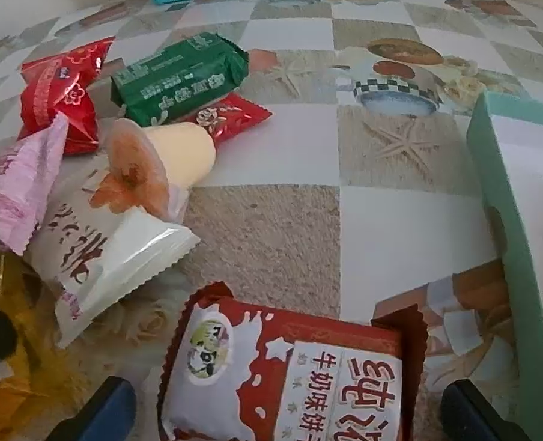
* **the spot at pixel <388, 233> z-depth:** 14.4 centimeters.
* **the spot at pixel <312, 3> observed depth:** 29.2 centimeters.
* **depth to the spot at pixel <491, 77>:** 21.1 centimeters.
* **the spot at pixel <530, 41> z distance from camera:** 25.5 centimeters.
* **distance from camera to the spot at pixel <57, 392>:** 11.4 centimeters.
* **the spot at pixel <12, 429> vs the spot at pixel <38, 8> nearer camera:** The spot at pixel <12, 429>.
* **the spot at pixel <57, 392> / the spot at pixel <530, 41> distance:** 42.6 centimeters.
